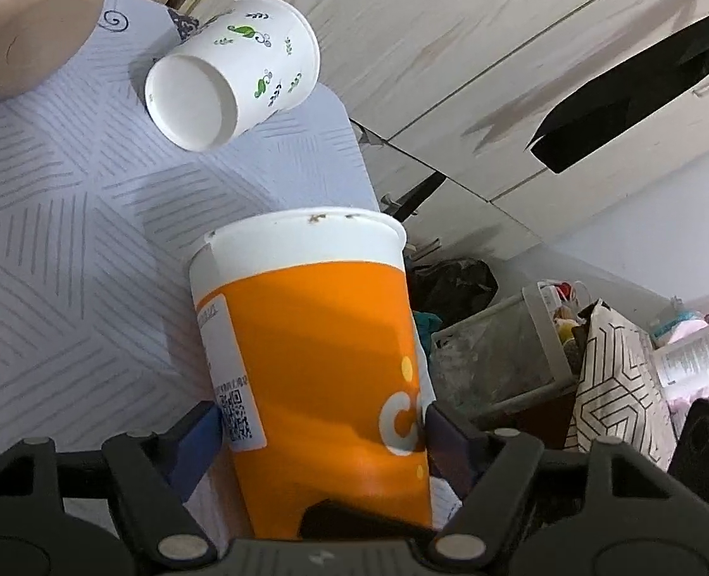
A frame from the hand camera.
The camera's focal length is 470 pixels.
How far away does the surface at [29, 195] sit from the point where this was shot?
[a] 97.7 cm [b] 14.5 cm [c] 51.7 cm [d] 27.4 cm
[b] 14.5 cm
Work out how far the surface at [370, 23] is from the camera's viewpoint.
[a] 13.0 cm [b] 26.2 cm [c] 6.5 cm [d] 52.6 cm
[d] 52.6 cm
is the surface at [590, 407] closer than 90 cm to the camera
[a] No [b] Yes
[b] Yes
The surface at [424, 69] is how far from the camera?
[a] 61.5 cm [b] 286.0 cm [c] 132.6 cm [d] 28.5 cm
[a] 61.5 cm
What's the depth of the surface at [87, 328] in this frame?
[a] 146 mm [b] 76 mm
[a] 146 mm
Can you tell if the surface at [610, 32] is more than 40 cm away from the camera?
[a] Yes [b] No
[a] Yes
